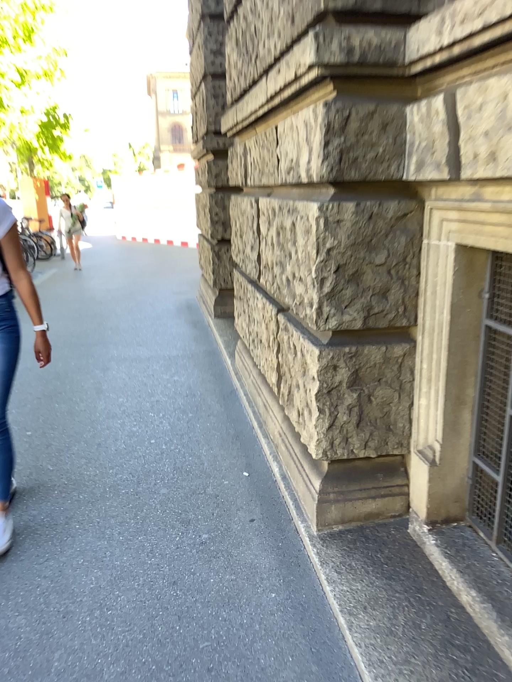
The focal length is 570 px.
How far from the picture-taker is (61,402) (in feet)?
12.8

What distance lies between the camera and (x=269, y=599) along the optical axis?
76.0 inches

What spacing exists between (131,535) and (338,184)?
5.28ft

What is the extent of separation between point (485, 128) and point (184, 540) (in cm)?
181

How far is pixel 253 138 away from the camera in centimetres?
295

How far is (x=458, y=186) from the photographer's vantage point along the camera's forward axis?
1676 millimetres

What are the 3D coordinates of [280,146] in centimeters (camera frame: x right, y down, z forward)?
(10, -80, 238)

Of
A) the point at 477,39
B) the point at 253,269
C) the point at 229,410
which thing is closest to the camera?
the point at 477,39

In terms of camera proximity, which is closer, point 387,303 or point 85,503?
point 387,303

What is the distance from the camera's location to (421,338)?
1973 mm

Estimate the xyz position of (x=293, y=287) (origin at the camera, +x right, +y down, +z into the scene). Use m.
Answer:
(0.15, -0.21, 2.29)

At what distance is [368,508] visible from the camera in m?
2.23

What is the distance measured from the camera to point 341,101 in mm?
1866

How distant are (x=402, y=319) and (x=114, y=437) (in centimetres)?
194

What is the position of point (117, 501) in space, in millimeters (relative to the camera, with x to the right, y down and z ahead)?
(-640, 742, 2615)

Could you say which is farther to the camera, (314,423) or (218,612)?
(314,423)

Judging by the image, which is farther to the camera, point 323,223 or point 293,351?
point 293,351

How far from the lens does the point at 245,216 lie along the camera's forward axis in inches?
130

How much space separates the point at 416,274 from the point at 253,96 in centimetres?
126

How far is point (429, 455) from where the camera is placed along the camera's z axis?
1998 millimetres

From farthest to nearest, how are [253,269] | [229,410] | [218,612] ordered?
[229,410]
[253,269]
[218,612]

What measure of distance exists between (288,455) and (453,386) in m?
0.93

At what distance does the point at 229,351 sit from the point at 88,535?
2476 mm
